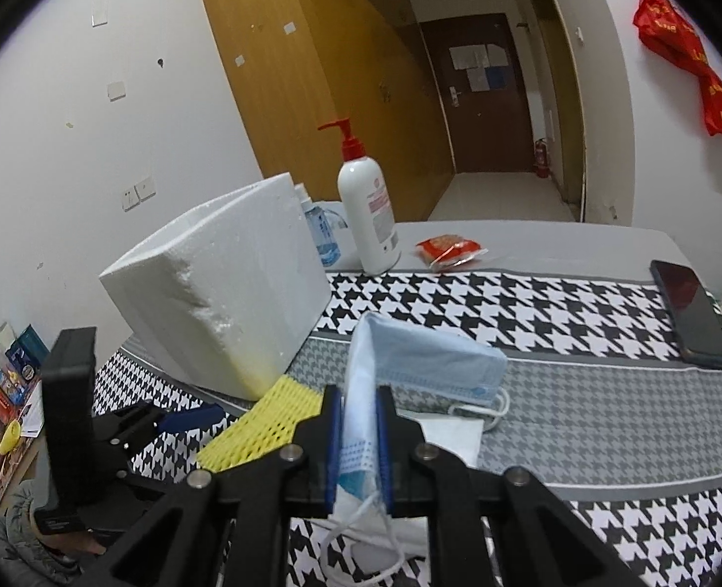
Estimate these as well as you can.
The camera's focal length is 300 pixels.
> is the spot at [403, 92] behind the red snack packet @ [448, 252] depth-wise
Yes.
> Let me know the depth of the white pump bottle @ [368, 216].
0.347 m.
> Am I right that the spot at [372, 573] is closer to the camera than the spot at [306, 258], or not?
Yes.
> the depth at the white foam box @ [218, 295]?
0.209 m.
> Which is the closer of the two, the worktop @ [603, 246] or the spot at [405, 234]?
The worktop @ [603, 246].
